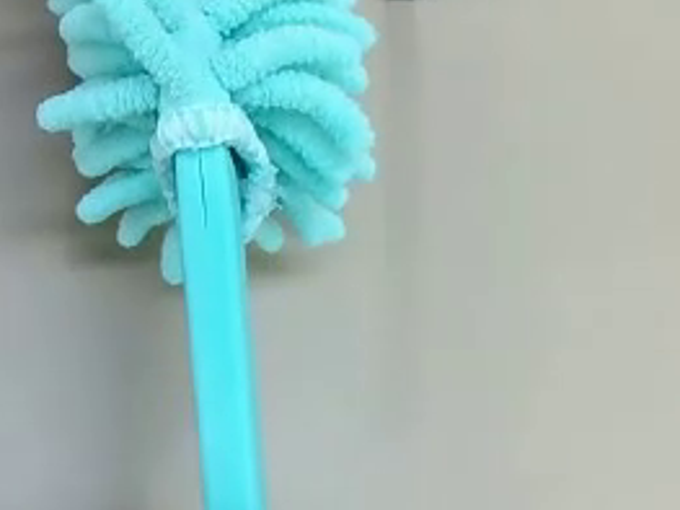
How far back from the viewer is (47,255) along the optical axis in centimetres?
22.6

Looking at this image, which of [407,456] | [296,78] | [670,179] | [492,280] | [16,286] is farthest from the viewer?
[670,179]

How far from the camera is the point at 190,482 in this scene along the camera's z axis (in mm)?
223

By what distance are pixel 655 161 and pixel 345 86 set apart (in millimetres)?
181

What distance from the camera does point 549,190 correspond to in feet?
0.949

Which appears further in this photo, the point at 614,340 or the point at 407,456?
the point at 614,340

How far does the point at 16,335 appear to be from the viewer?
21.7cm

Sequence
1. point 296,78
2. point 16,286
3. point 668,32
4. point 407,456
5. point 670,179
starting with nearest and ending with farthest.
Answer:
point 296,78, point 16,286, point 407,456, point 670,179, point 668,32

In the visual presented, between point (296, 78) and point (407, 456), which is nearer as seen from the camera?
point (296, 78)

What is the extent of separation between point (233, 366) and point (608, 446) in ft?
0.550

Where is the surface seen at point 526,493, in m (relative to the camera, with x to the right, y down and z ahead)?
(0.054, 0.065, 0.256)

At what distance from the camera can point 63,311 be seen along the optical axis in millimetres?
223

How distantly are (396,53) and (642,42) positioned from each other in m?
0.103

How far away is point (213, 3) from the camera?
0.153 metres

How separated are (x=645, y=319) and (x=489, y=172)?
0.068 m

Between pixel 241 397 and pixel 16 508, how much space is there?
0.097 m

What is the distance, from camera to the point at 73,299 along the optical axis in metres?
0.225

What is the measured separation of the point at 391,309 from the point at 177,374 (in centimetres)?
6.2

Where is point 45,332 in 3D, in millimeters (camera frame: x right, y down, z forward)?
(-71, 18, 220)

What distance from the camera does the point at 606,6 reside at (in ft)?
1.063

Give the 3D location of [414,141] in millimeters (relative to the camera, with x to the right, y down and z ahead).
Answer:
(22, -33, 275)

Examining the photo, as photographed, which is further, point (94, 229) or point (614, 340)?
point (614, 340)

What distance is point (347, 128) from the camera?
163 millimetres
